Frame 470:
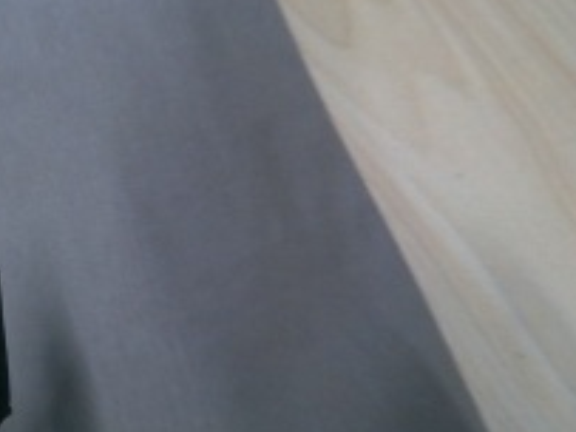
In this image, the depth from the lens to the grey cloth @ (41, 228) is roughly 114 mm.
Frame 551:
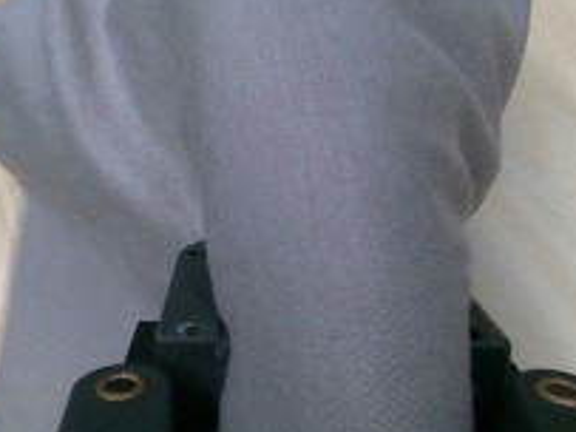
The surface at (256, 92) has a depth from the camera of 74 mm.
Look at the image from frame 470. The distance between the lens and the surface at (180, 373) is 106 mm.
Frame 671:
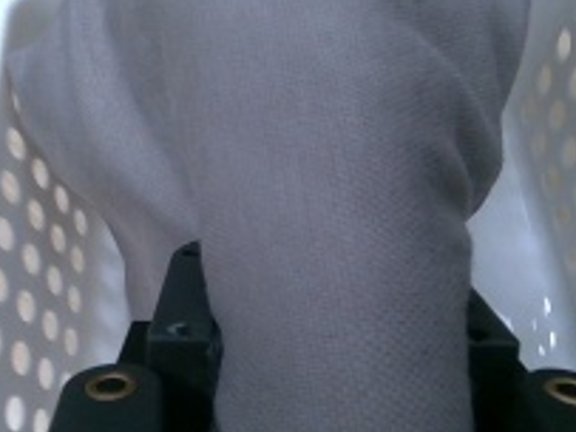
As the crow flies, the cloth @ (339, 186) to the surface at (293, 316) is 15 mm.
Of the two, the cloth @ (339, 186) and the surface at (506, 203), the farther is the surface at (506, 203).
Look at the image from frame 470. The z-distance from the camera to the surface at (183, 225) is 117 mm.
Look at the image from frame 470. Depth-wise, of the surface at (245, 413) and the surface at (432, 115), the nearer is the surface at (245, 413).
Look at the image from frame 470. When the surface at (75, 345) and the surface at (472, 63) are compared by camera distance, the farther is the surface at (472, 63).
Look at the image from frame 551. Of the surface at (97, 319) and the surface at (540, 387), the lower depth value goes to the surface at (540, 387).
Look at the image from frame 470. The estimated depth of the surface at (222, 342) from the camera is 110 mm.
